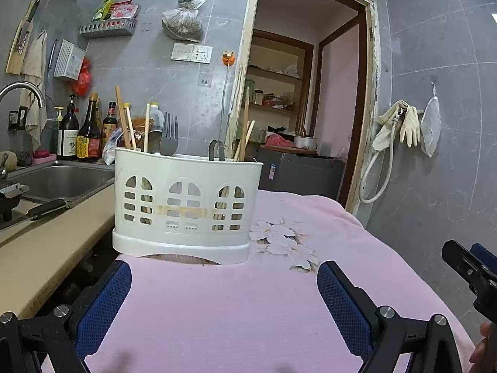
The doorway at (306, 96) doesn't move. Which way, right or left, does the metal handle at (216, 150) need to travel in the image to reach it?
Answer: right
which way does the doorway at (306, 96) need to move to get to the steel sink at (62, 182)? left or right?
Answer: left
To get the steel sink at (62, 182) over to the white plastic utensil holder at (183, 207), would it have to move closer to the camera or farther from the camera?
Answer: closer
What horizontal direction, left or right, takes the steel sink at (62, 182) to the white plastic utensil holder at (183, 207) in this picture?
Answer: right
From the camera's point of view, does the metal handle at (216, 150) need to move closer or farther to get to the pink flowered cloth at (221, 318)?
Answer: closer
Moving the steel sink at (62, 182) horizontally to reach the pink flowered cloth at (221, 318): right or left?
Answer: right
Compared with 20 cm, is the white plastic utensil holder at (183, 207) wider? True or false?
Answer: False.
